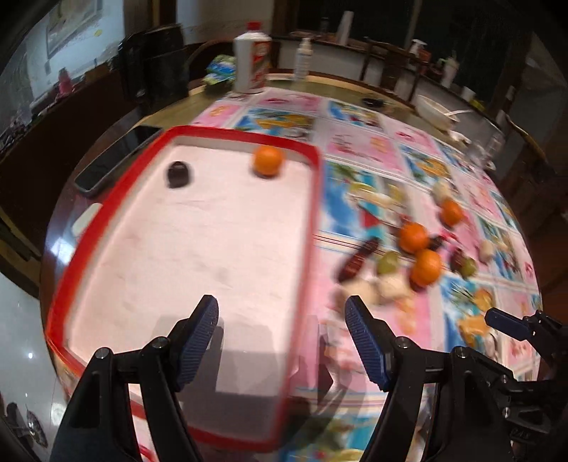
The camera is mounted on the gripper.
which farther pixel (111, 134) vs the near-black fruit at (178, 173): pixel (111, 134)
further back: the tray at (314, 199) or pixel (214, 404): the tray at (314, 199)
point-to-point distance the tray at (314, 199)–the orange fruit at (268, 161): 6.7 centimetres
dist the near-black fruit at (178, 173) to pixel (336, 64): 150.2 centimetres
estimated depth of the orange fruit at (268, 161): 22.2 centimetres
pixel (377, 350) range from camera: 7.1 centimetres
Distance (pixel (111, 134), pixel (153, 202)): 39.2 centimetres
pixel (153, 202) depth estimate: 20.5 centimetres
